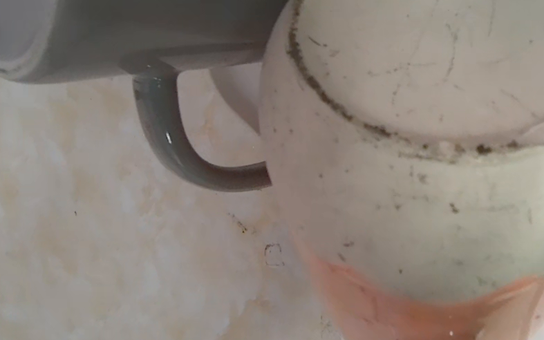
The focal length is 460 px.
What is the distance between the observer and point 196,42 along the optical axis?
0.377 ft

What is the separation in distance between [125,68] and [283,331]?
19.9cm

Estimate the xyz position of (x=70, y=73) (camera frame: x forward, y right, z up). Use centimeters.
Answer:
(11.2, -3.8, 1.9)

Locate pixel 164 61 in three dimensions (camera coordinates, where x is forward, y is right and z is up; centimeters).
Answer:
(11.8, -2.2, 2.4)

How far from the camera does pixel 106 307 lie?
0.371 m

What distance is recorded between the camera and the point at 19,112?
1.182ft

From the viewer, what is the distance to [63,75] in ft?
0.370

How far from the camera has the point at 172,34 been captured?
11.0cm

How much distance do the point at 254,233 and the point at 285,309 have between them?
0.142ft

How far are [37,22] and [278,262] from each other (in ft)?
0.607

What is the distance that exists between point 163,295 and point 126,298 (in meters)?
0.035

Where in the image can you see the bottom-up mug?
(450, 135)

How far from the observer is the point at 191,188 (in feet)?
0.948

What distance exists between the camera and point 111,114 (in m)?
0.309

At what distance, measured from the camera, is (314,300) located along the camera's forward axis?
0.259m
